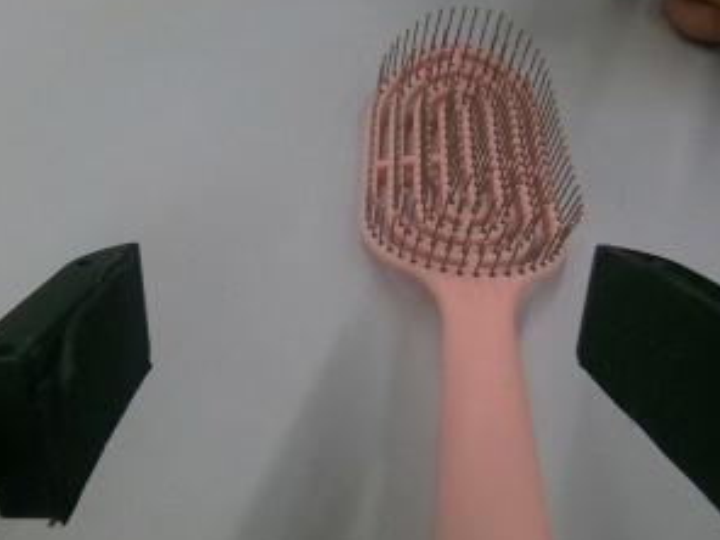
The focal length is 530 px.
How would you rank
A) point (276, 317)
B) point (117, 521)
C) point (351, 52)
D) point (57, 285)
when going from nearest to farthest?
point (57, 285) → point (117, 521) → point (276, 317) → point (351, 52)

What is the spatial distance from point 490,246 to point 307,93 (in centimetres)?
11.9

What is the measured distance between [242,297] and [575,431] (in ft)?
0.37

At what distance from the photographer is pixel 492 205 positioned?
0.19 m

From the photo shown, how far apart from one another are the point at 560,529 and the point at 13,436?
0.14m

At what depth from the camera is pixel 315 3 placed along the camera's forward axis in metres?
0.28

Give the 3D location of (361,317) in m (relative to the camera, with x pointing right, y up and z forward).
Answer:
(0.000, -0.016, 0.179)

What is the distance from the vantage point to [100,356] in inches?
3.03

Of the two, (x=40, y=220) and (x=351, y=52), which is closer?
(x=40, y=220)

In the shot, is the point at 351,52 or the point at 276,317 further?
the point at 351,52

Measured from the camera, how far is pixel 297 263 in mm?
190

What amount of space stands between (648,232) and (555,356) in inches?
2.55

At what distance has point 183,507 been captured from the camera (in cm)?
14.5

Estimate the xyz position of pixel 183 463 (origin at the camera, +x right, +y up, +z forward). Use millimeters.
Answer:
(-52, -57, 151)

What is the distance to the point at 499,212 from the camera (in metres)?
0.18

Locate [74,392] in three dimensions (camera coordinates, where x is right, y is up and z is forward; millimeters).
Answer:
(-40, -17, 70)

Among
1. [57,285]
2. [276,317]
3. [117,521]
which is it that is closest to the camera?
[57,285]

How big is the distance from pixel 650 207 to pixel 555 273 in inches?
1.98

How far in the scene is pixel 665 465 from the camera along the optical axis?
0.16 meters

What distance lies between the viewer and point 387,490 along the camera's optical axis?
0.15 metres

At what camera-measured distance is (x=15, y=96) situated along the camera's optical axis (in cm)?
23.9

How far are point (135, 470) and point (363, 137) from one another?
15.4 centimetres

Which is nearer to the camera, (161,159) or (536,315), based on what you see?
(536,315)
